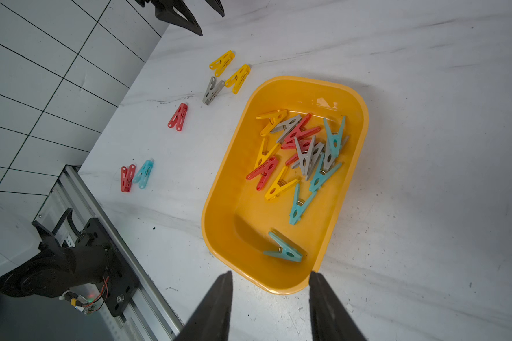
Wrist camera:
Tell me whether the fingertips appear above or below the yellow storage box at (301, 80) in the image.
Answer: below
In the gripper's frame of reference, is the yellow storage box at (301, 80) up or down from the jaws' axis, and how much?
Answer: 7.5 centimeters up
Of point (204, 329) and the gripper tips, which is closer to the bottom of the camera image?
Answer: point (204, 329)
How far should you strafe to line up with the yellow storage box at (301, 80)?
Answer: 3.8 centimeters to the right
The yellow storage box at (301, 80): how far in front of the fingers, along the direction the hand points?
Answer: 22.8 centimeters
